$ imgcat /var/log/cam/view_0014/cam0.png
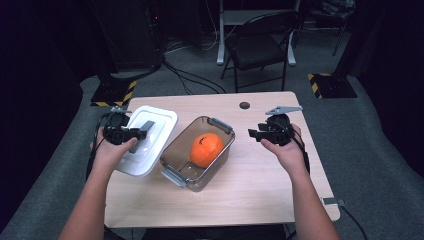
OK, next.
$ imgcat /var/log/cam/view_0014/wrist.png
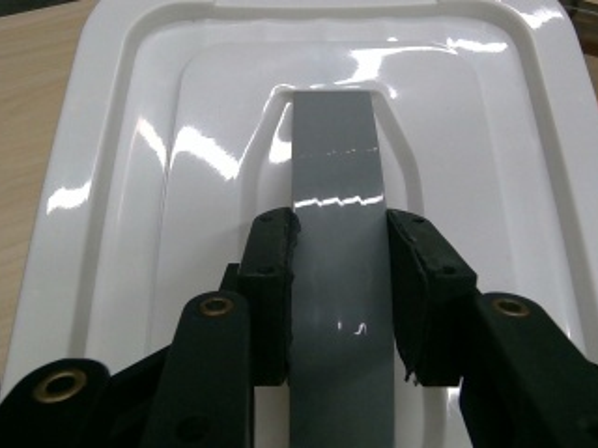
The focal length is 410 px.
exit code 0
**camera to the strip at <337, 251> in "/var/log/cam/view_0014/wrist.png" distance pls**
9.7 centimetres

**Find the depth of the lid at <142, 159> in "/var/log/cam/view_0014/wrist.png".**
15.4 centimetres

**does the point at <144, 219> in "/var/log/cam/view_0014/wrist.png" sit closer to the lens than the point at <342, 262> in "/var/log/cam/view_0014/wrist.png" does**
no

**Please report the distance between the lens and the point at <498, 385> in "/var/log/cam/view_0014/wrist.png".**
5.8 centimetres

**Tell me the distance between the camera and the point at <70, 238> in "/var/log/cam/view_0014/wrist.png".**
12.4 centimetres

